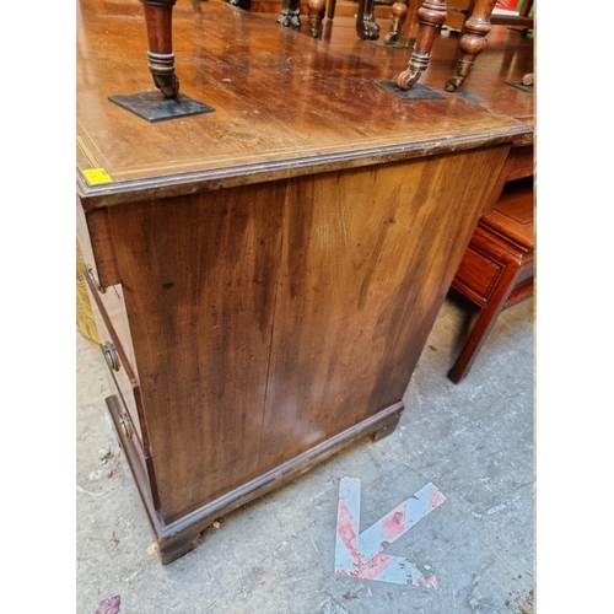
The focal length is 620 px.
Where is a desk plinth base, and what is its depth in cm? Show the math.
Location: (248, 491)
Edge pixels: (147, 511), (398, 423)
Apparent size = sqrt((398 - 147)**2 + (511 - 423)**2) = 266 px
Physical size ~ 58.5 cm
Depth = focal length * physical size / apparent size = 620 * 58.5 / 266 = 136.4 cm
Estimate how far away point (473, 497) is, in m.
1.56
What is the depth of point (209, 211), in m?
0.89
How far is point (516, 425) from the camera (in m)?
1.78
